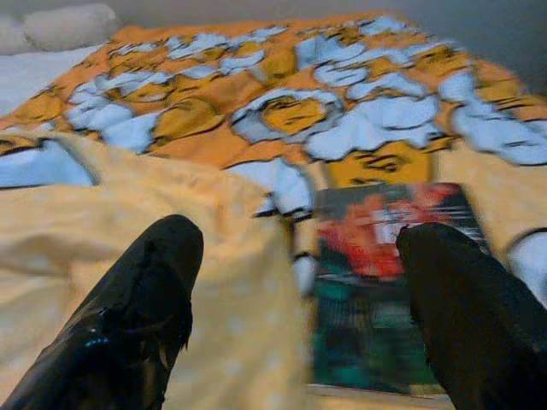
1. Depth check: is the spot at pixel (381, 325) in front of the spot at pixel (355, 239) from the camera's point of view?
Yes.
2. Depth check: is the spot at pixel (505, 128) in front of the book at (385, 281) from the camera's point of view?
No.
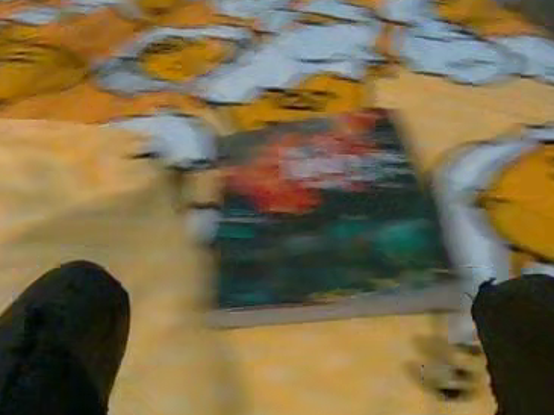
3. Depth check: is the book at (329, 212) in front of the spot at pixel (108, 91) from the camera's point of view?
Yes.
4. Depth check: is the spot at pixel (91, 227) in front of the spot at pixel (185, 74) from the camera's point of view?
Yes.
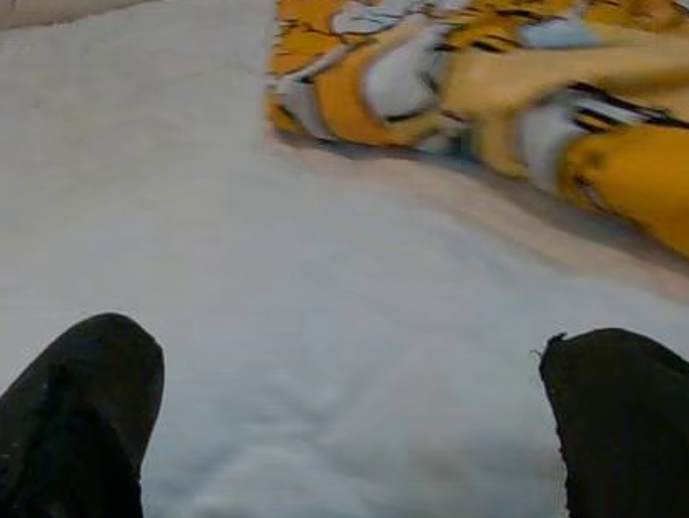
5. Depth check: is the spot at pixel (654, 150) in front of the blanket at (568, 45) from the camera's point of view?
Yes.
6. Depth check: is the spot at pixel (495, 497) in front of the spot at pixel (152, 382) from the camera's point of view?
No.
